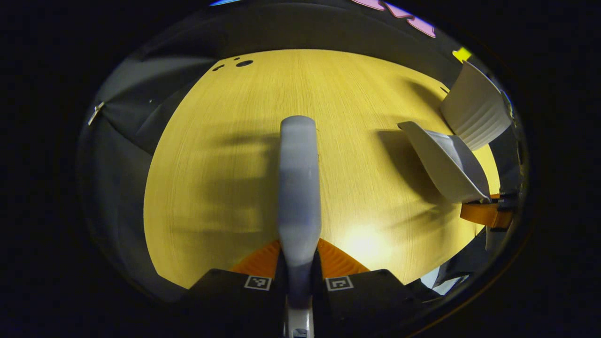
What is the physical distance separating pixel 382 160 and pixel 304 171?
143mm

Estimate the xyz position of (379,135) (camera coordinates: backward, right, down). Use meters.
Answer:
(-0.214, 0.130, -0.067)

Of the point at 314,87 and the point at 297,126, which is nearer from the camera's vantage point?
the point at 297,126

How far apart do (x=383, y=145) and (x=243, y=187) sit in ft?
0.712

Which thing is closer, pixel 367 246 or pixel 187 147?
pixel 367 246

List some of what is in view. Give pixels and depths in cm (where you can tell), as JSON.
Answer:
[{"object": "ribbed white garbage bin", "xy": [474, 112]}, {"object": "small broom", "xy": [299, 188], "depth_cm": 11.6}, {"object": "wooden desktop", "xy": [225, 155], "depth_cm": 20.3}, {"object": "dustpan", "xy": [446, 164]}]

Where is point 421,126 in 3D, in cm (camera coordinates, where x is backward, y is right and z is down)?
(-22.7, 25.6, -10.8)

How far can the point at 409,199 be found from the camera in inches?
6.84

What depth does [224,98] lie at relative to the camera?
0.255 metres

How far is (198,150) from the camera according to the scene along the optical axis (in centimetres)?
20.7

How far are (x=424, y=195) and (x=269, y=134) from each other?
0.267 meters

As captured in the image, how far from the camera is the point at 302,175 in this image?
120mm

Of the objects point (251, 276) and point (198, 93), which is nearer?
point (251, 276)

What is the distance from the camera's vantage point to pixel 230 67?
323 mm

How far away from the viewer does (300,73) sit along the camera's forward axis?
283mm

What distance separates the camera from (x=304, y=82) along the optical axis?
26.6cm

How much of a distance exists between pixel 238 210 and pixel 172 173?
157mm

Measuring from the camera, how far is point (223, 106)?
9.62 inches
